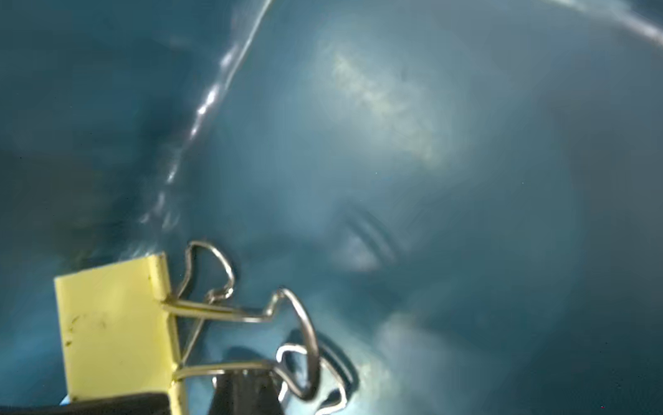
Query: Tell me whether the spot at (237, 361) is closer to the camera than the spot at (440, 155). (Y/N)
Result: N
Query: Estimate depth: the spot at (656, 158). Reply in plain English.
Result: The depth is 7.6 cm.
Query: depth of the spot at (65, 289)
Reply in plain English.
Result: Looks like 10.5 cm.
Query: Relative to the camera, is the spot at (422, 140) farther off than the spot at (227, 119)? (Y/N)
Result: N
